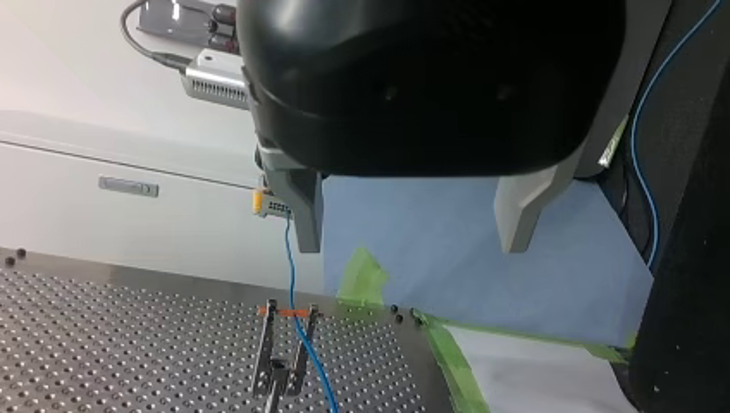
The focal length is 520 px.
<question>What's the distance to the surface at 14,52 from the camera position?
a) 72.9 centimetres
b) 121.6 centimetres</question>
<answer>b) 121.6 centimetres</answer>
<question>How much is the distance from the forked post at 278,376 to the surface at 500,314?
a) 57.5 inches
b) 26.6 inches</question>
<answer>b) 26.6 inches</answer>
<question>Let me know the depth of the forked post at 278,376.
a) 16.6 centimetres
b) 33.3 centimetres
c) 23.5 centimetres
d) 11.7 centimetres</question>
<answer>b) 33.3 centimetres</answer>
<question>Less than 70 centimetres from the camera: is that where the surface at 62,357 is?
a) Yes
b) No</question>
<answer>a) Yes</answer>
